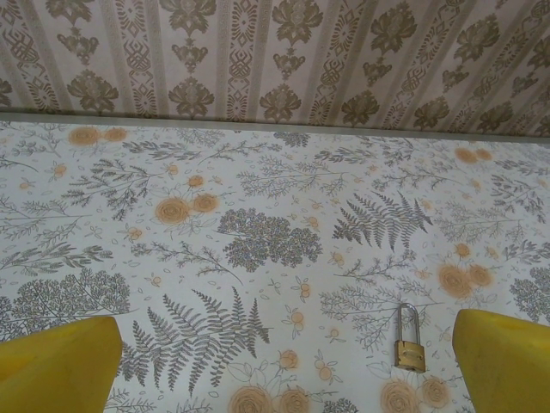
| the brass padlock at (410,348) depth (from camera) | 14 in |
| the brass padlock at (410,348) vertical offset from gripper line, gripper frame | down 8 in |
